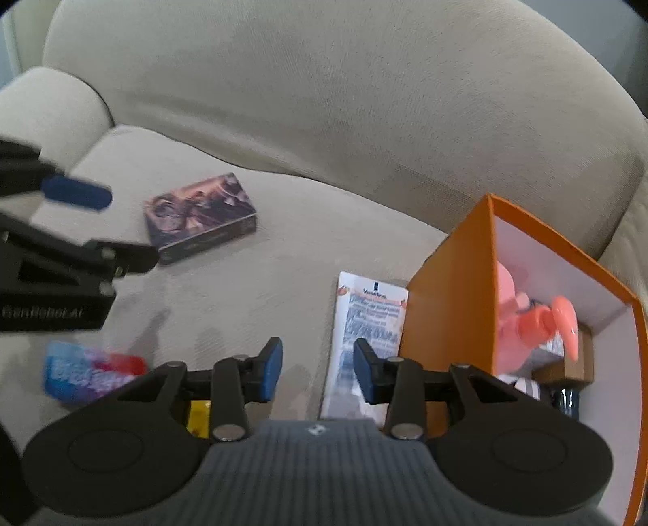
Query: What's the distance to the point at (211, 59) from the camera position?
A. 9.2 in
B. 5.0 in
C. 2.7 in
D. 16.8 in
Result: A
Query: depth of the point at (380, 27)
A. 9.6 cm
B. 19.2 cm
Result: B
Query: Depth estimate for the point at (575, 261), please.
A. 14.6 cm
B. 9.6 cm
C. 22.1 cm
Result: A
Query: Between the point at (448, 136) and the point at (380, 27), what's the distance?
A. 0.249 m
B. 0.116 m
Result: B
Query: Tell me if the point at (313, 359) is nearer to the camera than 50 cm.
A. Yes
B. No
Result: A
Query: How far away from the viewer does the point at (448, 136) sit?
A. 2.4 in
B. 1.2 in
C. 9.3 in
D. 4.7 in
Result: C
